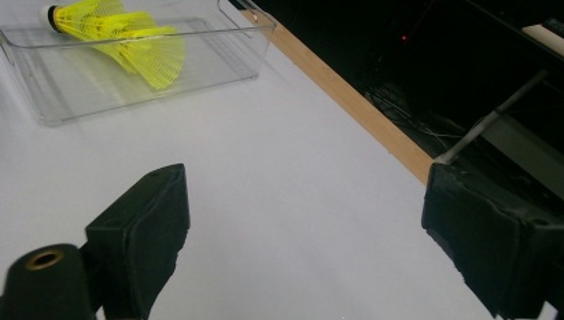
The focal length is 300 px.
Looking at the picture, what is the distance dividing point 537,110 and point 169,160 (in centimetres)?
167.1

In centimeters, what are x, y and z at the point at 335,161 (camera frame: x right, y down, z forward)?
(6.4, 0.2, 35.6)

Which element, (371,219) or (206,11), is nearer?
(371,219)

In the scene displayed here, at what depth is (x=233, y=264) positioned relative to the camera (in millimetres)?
236

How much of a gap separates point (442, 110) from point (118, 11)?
1810mm

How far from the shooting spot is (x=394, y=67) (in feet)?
6.493

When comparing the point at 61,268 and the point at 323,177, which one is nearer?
the point at 61,268

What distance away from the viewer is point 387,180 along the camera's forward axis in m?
0.364

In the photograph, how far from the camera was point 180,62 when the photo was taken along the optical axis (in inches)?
11.90

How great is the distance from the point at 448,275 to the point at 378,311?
101 mm

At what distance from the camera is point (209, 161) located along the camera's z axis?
0.293 metres

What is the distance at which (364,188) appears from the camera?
0.341m

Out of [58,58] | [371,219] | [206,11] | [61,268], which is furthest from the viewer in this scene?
[206,11]

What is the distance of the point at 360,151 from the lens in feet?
1.255

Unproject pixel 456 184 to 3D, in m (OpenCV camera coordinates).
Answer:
(0.047, 0.007, 0.081)

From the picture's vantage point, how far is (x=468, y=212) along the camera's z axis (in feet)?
0.252

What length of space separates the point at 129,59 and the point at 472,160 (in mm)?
1942
